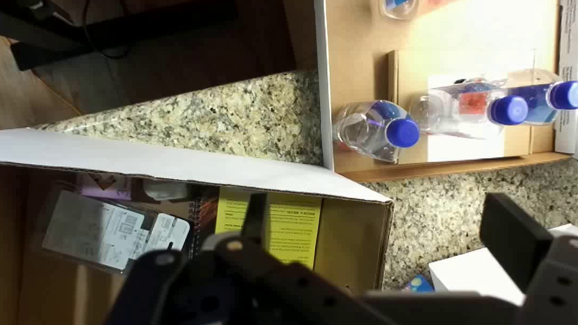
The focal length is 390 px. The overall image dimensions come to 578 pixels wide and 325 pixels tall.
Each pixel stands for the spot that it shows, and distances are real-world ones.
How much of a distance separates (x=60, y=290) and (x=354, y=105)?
1.504 ft

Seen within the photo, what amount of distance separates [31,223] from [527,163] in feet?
2.30

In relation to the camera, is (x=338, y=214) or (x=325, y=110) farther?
(x=325, y=110)

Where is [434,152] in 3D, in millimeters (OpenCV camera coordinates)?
(215, -15, 572)

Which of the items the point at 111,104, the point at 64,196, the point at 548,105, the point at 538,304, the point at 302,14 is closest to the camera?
the point at 538,304

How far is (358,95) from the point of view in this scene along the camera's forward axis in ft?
1.87

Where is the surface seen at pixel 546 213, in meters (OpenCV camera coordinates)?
(0.444, 0.088, 0.657)

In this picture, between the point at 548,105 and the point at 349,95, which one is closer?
the point at 548,105

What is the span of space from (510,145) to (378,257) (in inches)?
15.01

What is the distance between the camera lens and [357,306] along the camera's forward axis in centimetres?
8.3

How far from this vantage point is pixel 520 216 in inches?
5.26

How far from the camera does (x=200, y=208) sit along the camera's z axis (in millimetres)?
532

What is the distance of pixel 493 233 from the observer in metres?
0.15

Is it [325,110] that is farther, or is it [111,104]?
[111,104]

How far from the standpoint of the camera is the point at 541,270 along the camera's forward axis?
3.71 inches

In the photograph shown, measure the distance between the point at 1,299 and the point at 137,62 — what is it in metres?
0.98

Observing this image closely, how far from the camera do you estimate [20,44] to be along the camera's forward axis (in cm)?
118.6

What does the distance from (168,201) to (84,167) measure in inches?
9.28

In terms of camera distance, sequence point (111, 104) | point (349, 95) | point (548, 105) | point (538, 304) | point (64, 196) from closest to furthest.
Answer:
1. point (538, 304)
2. point (548, 105)
3. point (64, 196)
4. point (349, 95)
5. point (111, 104)

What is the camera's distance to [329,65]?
55.6 cm

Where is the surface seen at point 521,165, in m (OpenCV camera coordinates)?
(0.355, 0.004, 0.585)

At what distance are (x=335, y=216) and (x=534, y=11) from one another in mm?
458

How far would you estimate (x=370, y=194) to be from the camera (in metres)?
0.35
